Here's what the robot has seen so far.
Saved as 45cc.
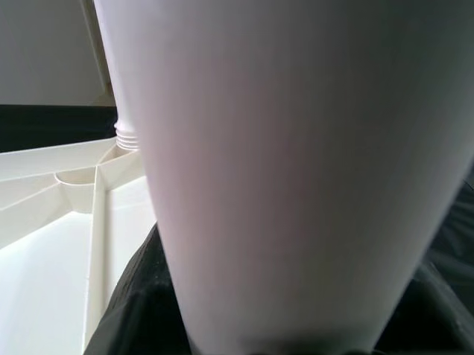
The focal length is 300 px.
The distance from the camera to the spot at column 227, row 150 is 1.9 inches.
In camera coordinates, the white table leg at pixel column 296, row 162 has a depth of 1.9 inches.
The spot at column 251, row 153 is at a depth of 1.9 inches.
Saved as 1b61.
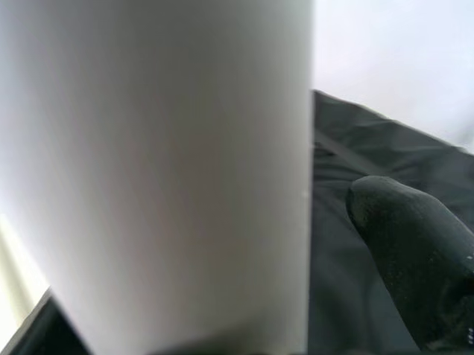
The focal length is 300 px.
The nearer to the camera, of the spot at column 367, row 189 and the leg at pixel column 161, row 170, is the leg at pixel column 161, row 170.
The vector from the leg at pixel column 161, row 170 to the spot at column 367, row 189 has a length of 2.6 inches.
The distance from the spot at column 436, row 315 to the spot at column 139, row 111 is 2.8 inches.
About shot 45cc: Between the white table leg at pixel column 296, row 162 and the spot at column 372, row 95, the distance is 0.6 inches.
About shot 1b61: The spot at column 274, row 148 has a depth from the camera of 3.3 inches.
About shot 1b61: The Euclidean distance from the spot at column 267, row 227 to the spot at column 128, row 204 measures 1.2 inches.
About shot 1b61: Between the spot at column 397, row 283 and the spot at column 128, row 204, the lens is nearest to the spot at column 128, row 204.
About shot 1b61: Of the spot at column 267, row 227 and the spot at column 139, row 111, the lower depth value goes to the spot at column 139, row 111.
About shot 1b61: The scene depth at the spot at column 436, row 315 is 2.5 inches.
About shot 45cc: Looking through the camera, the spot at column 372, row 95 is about 1.7 inches away.
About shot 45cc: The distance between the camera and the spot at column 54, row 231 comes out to 11.5 inches.
